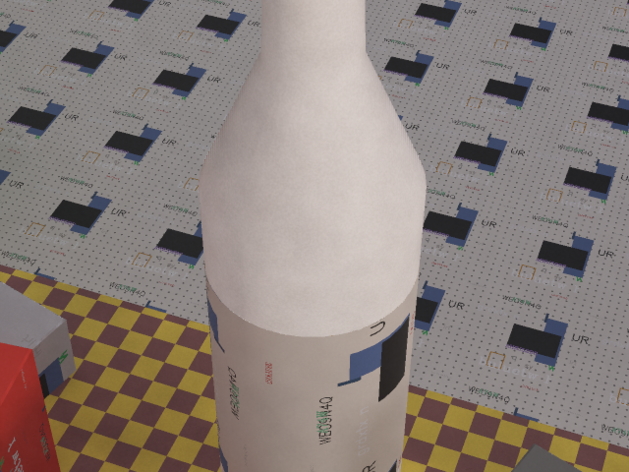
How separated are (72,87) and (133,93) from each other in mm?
115

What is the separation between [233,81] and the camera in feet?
7.54

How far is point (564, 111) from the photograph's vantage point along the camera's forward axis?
7.351 feet

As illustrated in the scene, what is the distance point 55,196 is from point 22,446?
5.291ft

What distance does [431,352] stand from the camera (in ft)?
6.02

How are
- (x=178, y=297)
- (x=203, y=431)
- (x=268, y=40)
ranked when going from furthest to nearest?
(x=178, y=297) > (x=203, y=431) > (x=268, y=40)

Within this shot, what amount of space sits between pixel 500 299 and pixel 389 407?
147.1 centimetres

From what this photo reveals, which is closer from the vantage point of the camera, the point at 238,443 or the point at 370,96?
the point at 370,96

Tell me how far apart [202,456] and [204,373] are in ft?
0.16

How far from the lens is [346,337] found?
1.376 feet

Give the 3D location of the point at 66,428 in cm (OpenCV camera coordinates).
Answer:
(-11.4, 8.8, 57.5)

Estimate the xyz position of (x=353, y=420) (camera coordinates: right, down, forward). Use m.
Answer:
(0.014, 0.067, 0.453)

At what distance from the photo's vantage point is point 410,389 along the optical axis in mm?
592

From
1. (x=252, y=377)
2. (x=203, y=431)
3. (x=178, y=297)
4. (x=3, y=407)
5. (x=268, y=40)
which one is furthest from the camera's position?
(x=178, y=297)

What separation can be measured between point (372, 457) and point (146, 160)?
5.585ft

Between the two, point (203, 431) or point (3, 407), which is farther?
point (203, 431)

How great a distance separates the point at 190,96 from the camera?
2.27m

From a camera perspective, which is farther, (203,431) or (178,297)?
(178,297)

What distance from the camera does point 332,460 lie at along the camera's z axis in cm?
46.6

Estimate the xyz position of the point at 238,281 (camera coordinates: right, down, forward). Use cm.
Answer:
(-2.5, 1.5, 41.1)

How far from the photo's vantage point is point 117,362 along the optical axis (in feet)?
1.98

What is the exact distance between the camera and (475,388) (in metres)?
1.79

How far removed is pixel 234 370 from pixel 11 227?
1.64m
